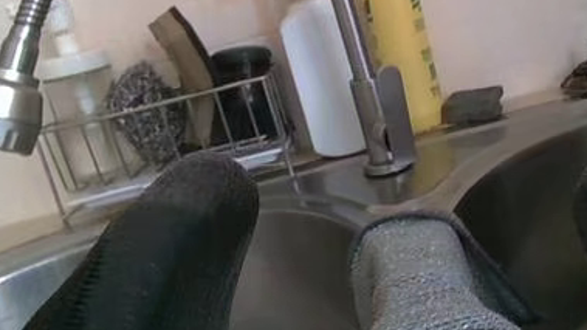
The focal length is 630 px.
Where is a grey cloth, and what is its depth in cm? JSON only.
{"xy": [428, 287], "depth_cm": 28.5}
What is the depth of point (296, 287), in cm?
45.2
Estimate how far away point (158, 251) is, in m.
0.070
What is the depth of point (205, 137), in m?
0.510
